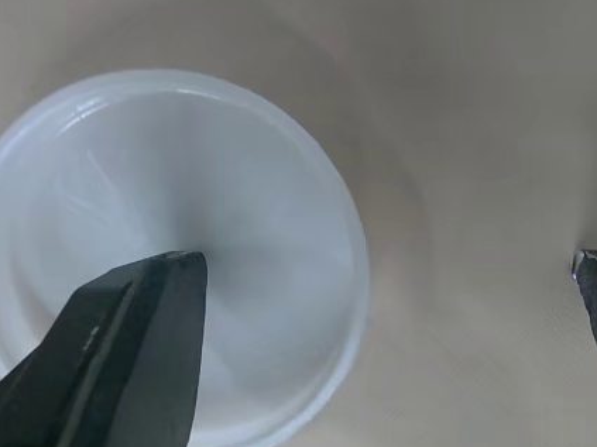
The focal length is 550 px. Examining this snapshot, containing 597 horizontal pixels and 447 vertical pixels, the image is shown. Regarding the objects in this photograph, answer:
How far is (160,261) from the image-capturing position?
0.080m

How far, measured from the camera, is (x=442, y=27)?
0.091 metres

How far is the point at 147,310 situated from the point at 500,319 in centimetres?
6.5

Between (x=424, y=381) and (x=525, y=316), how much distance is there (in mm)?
23

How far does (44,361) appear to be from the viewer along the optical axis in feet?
0.206

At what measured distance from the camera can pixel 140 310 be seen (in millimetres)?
71

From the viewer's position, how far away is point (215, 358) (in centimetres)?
10.4

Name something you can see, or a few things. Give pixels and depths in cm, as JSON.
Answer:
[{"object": "white round lid", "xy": [210, 203], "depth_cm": 9.8}]

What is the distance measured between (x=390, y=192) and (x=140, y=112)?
0.044 m

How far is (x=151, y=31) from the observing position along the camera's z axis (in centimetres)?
9.6

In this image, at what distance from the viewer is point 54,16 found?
0.097 m

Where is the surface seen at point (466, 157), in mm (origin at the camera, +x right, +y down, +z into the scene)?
(30, -12, 96)

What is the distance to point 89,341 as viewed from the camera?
65 mm

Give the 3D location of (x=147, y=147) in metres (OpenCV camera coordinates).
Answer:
(-0.025, -0.013, 0.095)

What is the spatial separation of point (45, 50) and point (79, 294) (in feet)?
0.161
